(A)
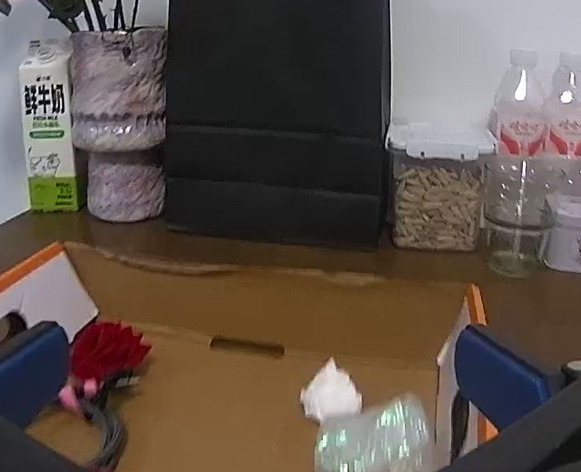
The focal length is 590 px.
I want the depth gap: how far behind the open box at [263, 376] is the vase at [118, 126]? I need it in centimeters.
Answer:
26 centimetres.
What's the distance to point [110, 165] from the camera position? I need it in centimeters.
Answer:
71 centimetres.
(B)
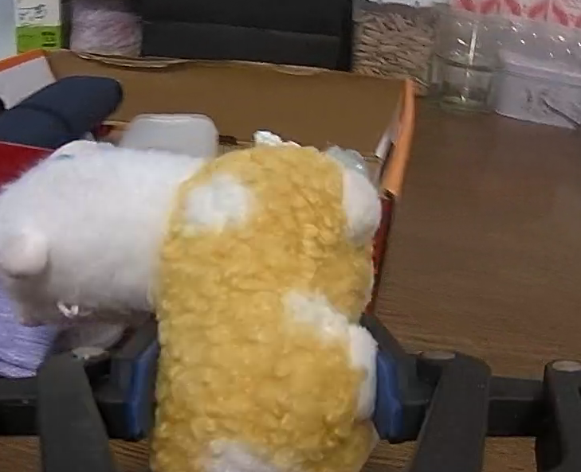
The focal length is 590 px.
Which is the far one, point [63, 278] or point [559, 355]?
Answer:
Point [559, 355].
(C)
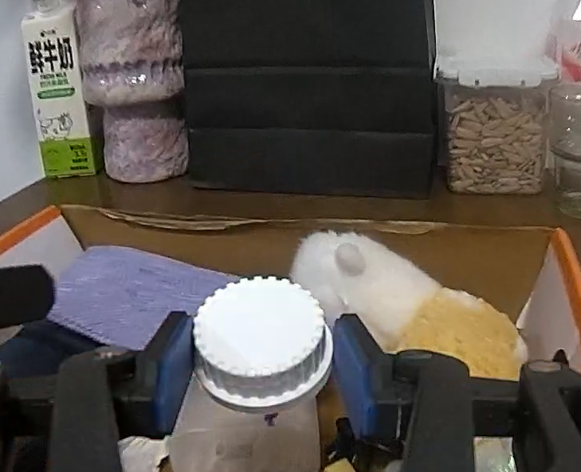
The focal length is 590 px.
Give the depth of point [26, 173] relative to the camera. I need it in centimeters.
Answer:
85 centimetres.
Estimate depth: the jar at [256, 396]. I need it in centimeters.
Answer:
13 centimetres.
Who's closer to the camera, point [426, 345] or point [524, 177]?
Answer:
Point [426, 345].
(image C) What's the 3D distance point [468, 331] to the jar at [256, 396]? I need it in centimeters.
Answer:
13 centimetres.
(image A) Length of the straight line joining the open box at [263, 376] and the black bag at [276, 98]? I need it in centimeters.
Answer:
33 centimetres.
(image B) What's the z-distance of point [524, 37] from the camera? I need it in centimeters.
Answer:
65 centimetres.
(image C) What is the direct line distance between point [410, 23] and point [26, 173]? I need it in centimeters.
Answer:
63 centimetres.
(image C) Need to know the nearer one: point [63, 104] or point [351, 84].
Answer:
Point [351, 84].
